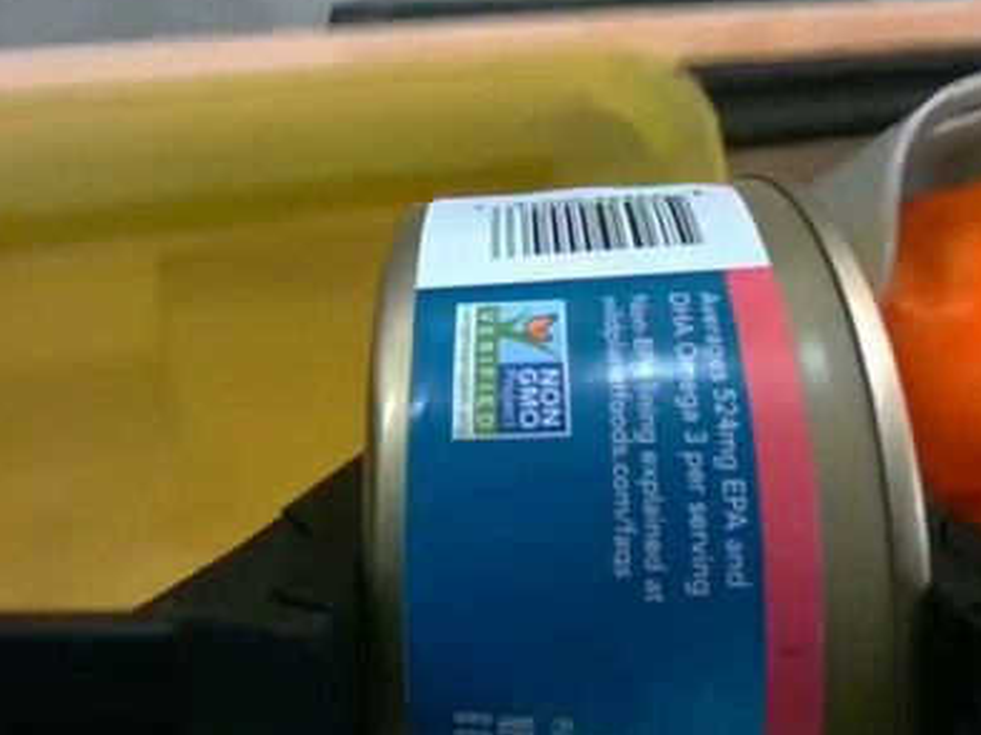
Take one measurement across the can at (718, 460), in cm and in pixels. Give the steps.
Actual size ≈ 4.3 cm
Opposite edges: (366, 460), (914, 460)
Size in the image = 914 - 366 = 548 px
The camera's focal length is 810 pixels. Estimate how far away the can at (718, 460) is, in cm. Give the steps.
Distance = focal length * actual size / size in the image = 810 * 4.3 / 548 = 6.4 cm
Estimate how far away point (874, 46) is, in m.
0.235
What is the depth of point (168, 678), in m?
0.036
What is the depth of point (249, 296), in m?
0.192
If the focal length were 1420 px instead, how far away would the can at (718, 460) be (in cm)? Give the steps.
Distance = focal length * actual size / size in the image = 1420 * 4.3 / 548 = 11.1 cm
